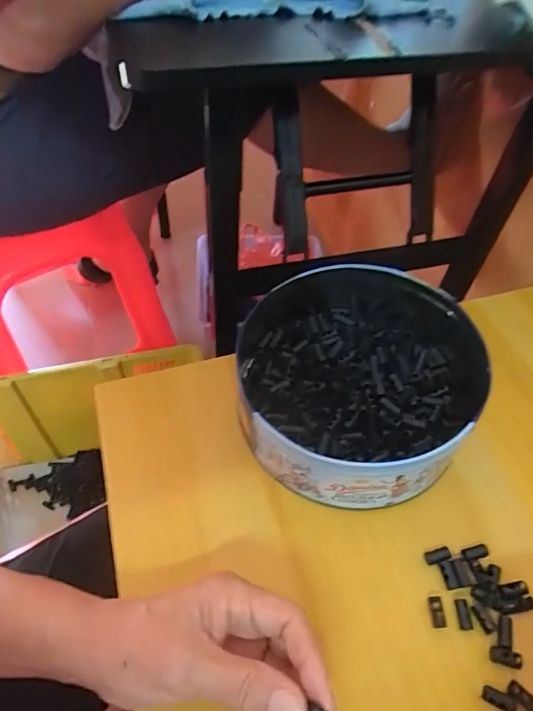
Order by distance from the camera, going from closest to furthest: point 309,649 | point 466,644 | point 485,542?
point 309,649, point 466,644, point 485,542

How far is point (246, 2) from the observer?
1.364 feet

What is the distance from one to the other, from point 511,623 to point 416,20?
0.501 metres

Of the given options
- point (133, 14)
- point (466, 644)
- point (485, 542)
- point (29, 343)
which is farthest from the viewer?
point (29, 343)

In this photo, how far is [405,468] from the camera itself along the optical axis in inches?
11.91

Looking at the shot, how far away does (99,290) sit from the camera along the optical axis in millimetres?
1217

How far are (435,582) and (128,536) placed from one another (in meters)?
0.223

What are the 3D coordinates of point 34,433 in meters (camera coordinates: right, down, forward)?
(-0.420, 0.140, 0.840)

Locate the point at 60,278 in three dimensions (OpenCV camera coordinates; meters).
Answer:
(-0.514, -0.192, 1.158)

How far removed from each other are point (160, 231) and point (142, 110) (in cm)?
82.8

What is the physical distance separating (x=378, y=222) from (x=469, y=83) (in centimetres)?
49.8

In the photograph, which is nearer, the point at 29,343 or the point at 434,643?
the point at 434,643

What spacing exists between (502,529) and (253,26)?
457 millimetres

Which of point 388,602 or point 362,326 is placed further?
point 362,326

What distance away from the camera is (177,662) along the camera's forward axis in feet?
0.758

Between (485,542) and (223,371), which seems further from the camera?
(223,371)

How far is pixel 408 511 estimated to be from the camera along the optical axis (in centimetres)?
34.7

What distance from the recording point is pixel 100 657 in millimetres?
245

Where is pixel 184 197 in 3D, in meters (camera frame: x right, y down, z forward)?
(-0.219, -0.421, 1.240)

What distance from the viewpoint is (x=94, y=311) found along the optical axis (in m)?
1.257

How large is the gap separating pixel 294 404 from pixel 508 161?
1.235 ft

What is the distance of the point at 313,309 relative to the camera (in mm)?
438

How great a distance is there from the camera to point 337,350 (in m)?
0.400
